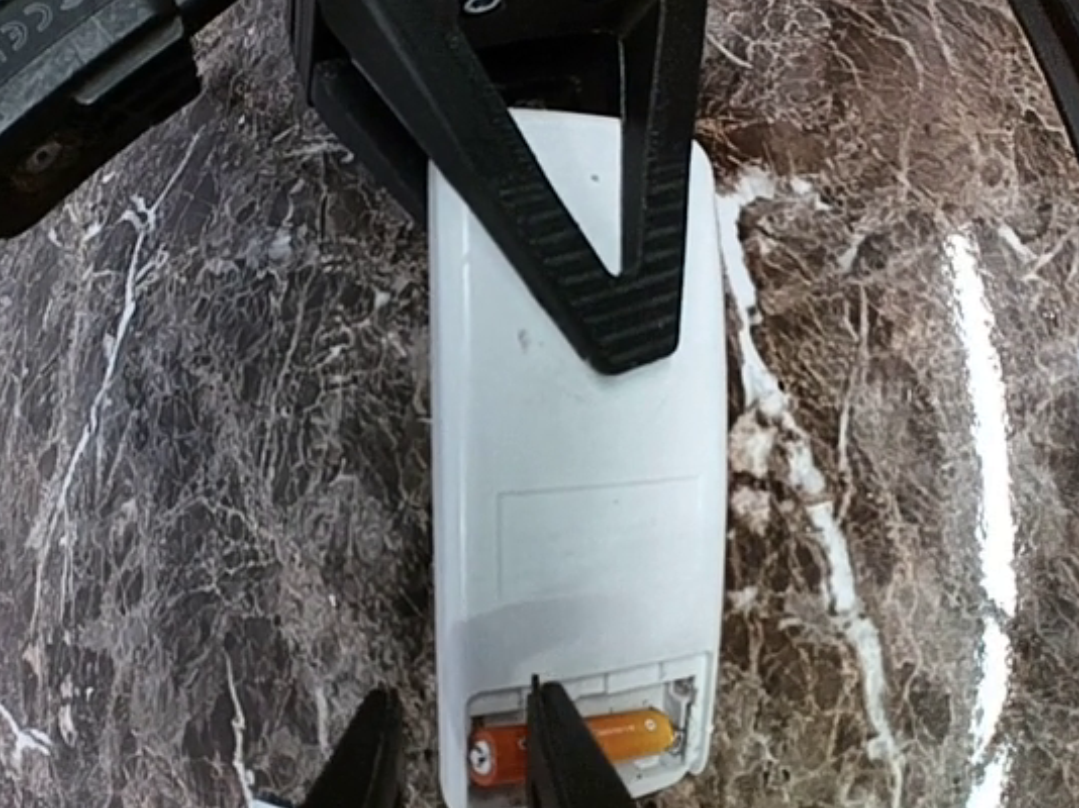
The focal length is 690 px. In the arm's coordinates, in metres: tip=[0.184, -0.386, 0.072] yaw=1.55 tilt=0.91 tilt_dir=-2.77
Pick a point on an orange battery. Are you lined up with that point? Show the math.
Orange battery: pixel (631, 736)
Going straight down, the gripper lands at: (466, 713)
Offset right in the picture ~ 0.017 m
Offset up in the picture ~ -0.009 m
Picture right, in the arm's axes = (cos(yaw), sin(yaw)) = (cos(1.55), sin(1.55)) = (0.021, 1.000)
Picture up, in the arm's axes = (-sin(yaw), cos(yaw)) = (-1.000, 0.021)
Move = offset right * picture right + offset up * picture up = 0.017 * (0.021, 1.000) + (-0.009) * (-1.000, 0.021) = (0.009, 0.017) m
Goal = tip + move = (0.184, -0.386) + (0.009, 0.017) = (0.193, -0.369) m
Distance to move = sqrt(0.009**2 + 0.017**2) = 0.019 m
Lined up (within 0.02 m)? 0.019 < 0.02, so yes
